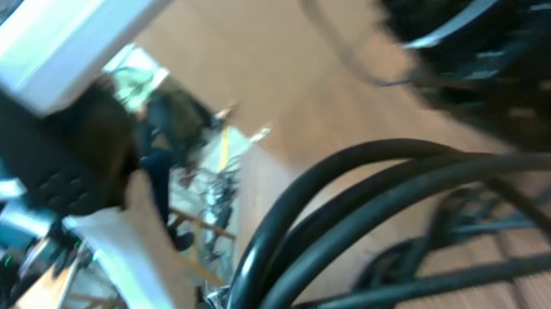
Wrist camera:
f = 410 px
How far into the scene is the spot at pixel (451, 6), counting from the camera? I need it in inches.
8.5 in
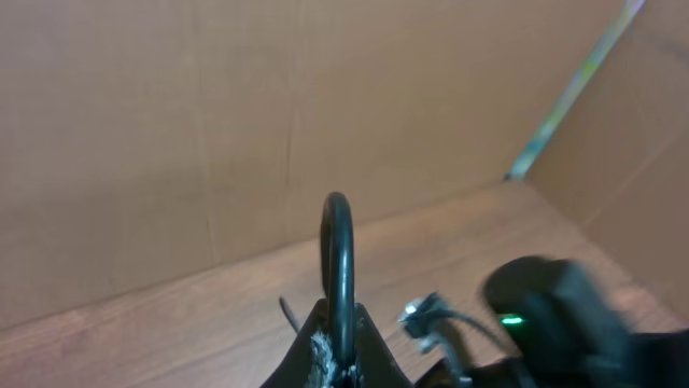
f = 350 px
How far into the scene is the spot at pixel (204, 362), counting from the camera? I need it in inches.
22.4 in
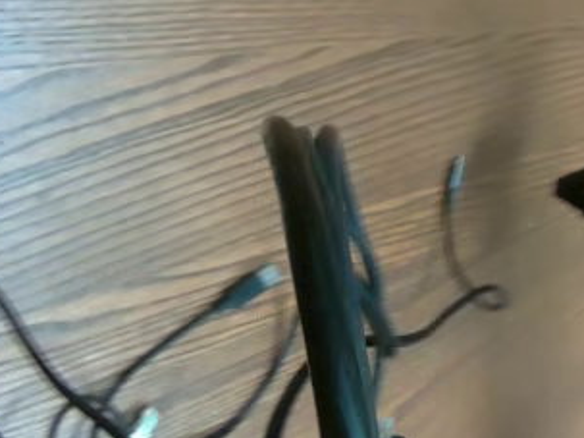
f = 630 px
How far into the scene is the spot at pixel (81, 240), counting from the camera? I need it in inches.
13.9 in
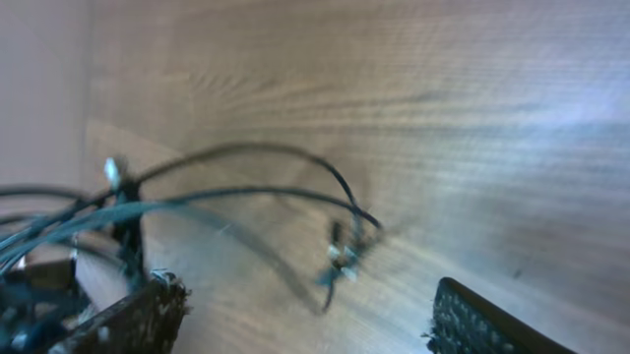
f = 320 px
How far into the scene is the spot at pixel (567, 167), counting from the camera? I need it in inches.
7.7 in
